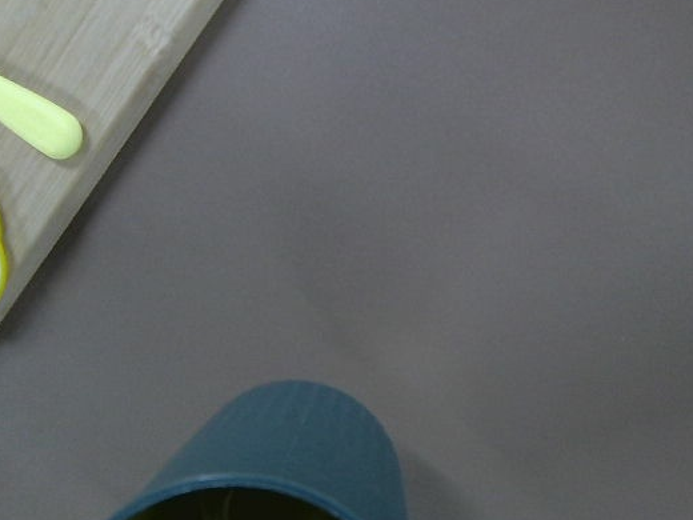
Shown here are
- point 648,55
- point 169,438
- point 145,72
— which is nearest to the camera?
point 648,55

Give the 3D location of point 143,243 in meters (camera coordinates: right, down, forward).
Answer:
(-0.099, -0.008, 0.301)

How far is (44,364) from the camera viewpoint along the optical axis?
316 mm

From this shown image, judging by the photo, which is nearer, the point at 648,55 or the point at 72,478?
the point at 648,55

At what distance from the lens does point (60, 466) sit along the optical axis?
31.8cm

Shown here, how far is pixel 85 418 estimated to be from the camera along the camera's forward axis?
31.4 centimetres

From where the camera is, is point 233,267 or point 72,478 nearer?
point 233,267

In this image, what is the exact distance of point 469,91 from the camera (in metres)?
0.27

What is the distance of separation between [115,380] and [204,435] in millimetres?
148

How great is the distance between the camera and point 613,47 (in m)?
0.25

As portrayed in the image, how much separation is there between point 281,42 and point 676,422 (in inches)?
9.41

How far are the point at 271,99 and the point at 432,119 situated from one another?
0.07 meters

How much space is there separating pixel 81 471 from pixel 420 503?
173mm

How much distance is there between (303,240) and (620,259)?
13.8 centimetres

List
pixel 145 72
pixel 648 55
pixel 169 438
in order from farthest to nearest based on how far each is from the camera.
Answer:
pixel 169 438, pixel 145 72, pixel 648 55

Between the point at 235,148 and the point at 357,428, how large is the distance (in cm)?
15.2

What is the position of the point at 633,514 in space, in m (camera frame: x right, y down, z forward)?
(0.124, 0.109, 0.262)

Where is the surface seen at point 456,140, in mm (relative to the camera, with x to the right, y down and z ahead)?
(48, -52, 269)

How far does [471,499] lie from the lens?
276mm

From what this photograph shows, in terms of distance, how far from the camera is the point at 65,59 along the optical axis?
28.6 centimetres

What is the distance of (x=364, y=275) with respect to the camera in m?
0.28

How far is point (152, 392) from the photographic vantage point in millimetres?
305

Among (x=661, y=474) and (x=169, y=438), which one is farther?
(x=169, y=438)
